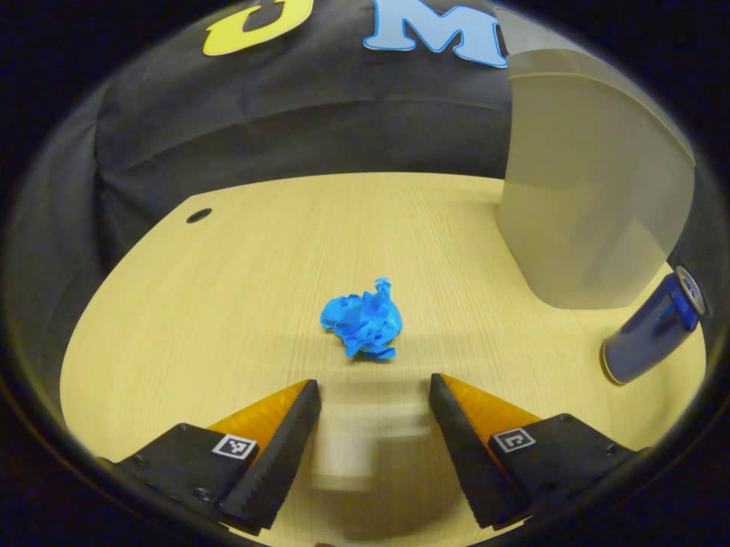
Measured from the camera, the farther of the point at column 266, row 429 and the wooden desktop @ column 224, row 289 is the wooden desktop @ column 224, row 289.
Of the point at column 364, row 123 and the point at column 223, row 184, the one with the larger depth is the point at column 223, row 184.
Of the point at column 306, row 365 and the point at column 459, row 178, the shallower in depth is the point at column 306, row 365.
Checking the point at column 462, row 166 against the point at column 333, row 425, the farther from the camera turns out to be the point at column 462, row 166.
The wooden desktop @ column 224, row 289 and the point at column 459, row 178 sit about 46.7 cm from each other.
